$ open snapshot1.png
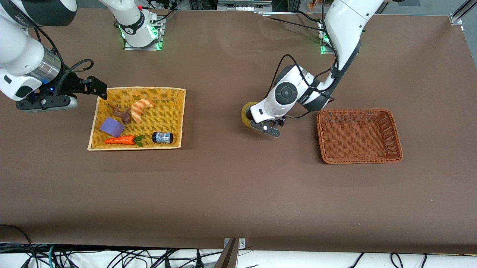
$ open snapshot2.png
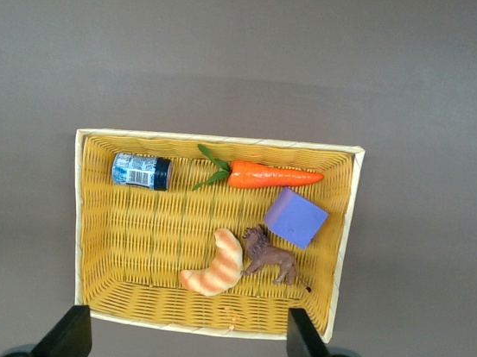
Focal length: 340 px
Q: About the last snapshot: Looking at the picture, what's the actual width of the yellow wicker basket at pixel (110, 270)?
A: 380 mm
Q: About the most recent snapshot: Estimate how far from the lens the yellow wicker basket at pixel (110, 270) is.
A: 546 mm
